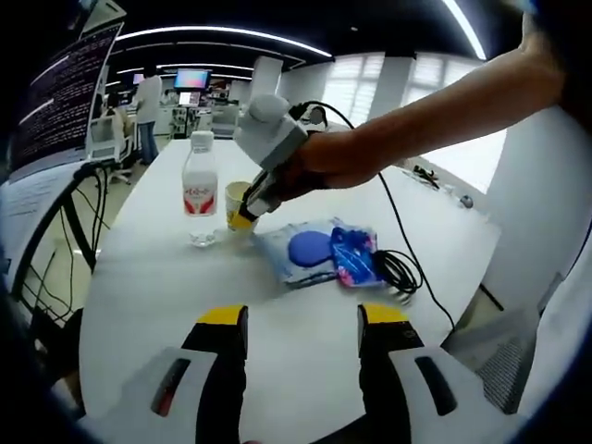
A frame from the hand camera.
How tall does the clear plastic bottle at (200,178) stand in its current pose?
17.3 cm
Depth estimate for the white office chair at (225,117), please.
270.2 cm
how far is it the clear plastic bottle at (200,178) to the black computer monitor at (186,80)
329.3 cm
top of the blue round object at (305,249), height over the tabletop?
1.5 cm
